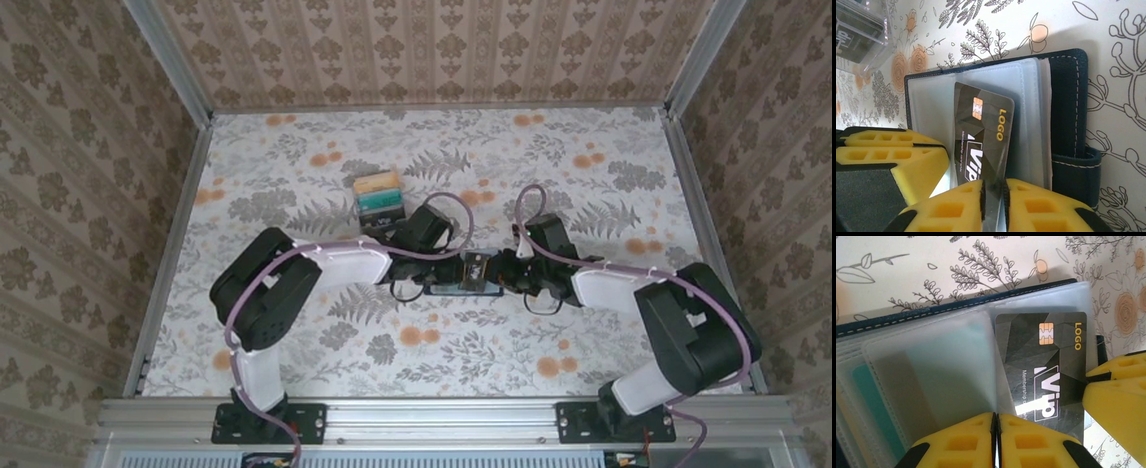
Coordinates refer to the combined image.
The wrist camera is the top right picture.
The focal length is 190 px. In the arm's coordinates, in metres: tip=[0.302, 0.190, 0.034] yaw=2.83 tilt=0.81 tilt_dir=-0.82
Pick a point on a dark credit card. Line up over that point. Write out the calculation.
Dark credit card: pixel (981, 130)
Going straight down, the gripper lands at: (995, 187)
Error right in the image ≈ -0.010 m
Error up in the image ≈ 0.027 m
Image right, in the arm's axes = (cos(yaw), sin(yaw)) = (cos(2.83), sin(2.83)) = (-0.952, 0.307)
Image up, in the arm's axes = (-sin(yaw), cos(yaw)) = (-0.307, -0.952)
Move = error right * image right + error up * image up = -0.010 * (-0.952, 0.307) + 0.027 * (-0.307, -0.952) = (0.001, -0.029) m
Target = tip + move = (0.302, 0.190) + (0.001, -0.029) = (0.303, 0.161) m
Distance to move = sqrt(0.001^2 + (-0.029)^2) = 0.029 m
Lined up before the move (within 0.02 m)? 0.029 >= 0.02, so no
